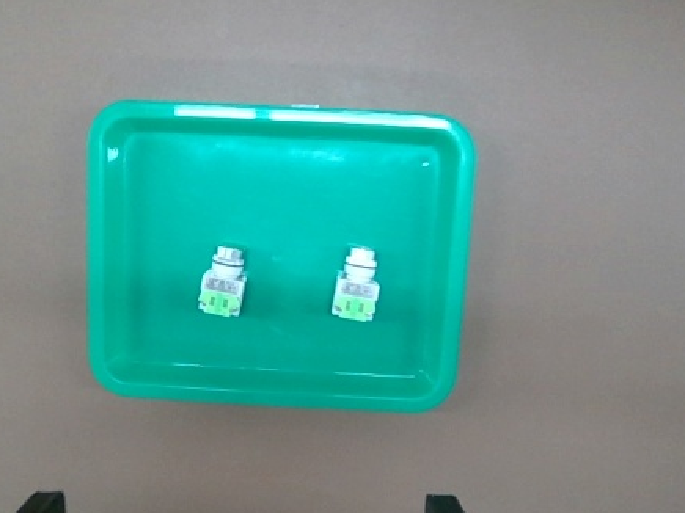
Confirm or deny: the green tray is wider than 10 cm.
yes
